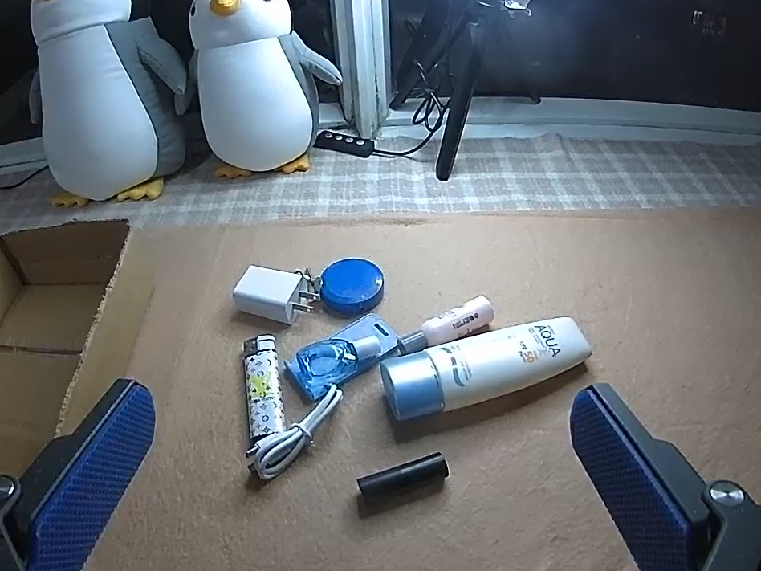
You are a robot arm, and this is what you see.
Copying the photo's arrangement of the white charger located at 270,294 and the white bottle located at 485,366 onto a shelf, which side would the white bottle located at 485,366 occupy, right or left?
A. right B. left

A. right

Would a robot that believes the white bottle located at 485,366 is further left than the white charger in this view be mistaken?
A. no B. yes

B. yes

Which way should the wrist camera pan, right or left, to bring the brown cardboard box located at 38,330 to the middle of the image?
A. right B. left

B. left

